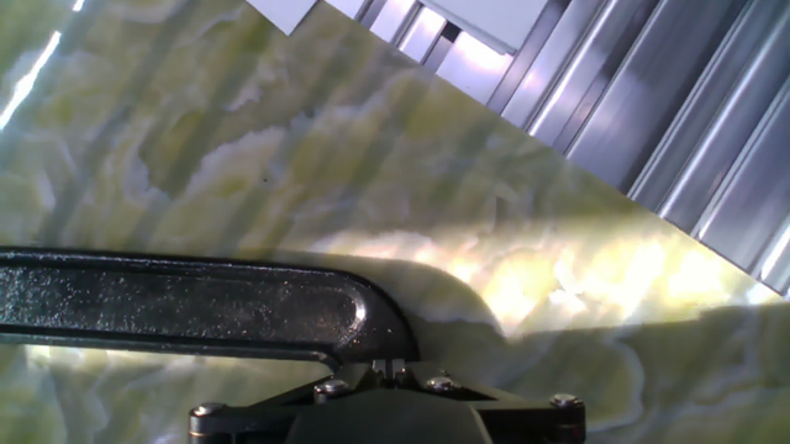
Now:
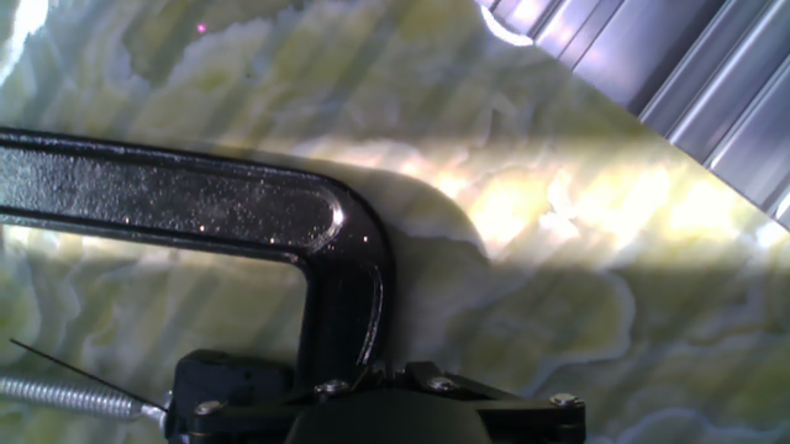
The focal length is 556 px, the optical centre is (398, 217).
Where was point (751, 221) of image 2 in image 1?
[739, 284]
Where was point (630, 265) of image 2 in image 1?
[636, 334]
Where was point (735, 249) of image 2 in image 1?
[728, 311]
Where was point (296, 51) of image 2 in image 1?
[309, 155]
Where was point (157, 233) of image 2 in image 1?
[185, 342]
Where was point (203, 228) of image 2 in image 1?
[230, 333]
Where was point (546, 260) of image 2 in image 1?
[558, 335]
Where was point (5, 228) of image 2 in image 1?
[26, 346]
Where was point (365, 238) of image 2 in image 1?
[389, 330]
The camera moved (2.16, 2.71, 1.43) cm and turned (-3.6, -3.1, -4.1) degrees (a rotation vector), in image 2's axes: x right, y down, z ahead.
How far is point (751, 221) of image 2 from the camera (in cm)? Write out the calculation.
In image 1: (739, 284)
Lens distortion: small
Corrected for the turn = (739, 284) rotated by (3.6, 3.1, 4.1) degrees = (775, 276)
Disparity in y = 276 - 221 = 55 px
Pixels from centre = 276 - 217 = 59 px
Depth = (focal length × move down - pixels from centre × move ahead) / disparity = (556 × 2.71 - 59 × 1.43) / 55 = (1506.76 - 84.37) / 55 = 1422.39 / 55 = 25.9 cm
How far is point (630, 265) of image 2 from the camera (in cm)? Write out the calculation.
In image 1: (636, 334)
Lens distortion: small
Corrected for the turn = (636, 334) rotated by (3.6, 3.1, 4.1) degrees = (661, 318)
Disparity in y = 318 - 265 = 53 px
Pixels from centre = 318 - 217 = 101 px
Depth = (focal length × move down - pixels from centre × move ahead) / disparity = (556 × 2.71 - 101 × 1.43) / 53 = (1506.76 - 144.43) / 53 = 1362.33 / 53 = 25.7 cm
